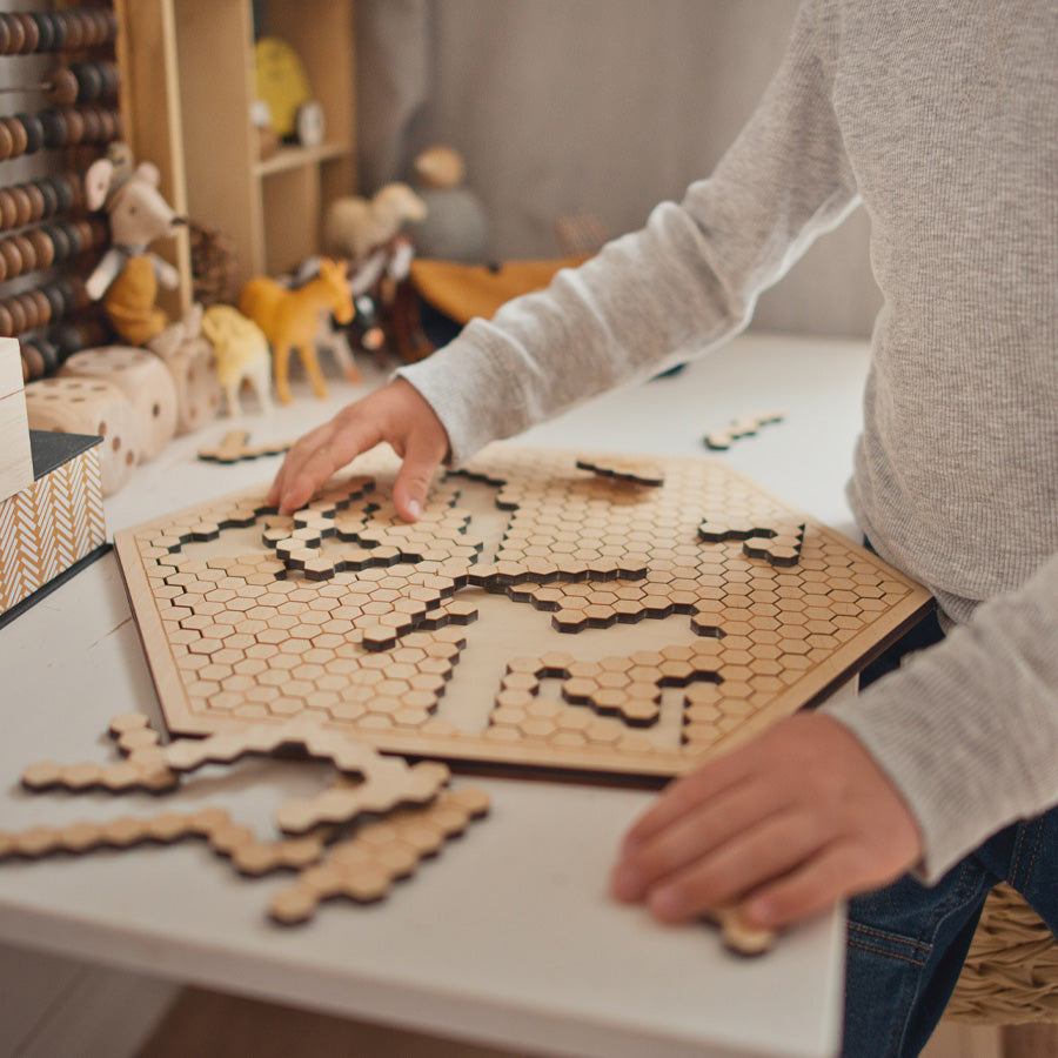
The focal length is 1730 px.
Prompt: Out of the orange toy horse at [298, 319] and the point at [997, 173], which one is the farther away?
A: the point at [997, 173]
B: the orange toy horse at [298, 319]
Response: B

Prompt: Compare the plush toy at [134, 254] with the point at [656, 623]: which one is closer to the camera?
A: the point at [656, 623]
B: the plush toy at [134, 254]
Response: A

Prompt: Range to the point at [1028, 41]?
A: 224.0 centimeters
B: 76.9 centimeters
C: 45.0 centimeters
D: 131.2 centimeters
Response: B

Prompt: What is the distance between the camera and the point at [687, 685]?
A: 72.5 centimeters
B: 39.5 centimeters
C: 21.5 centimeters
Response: A

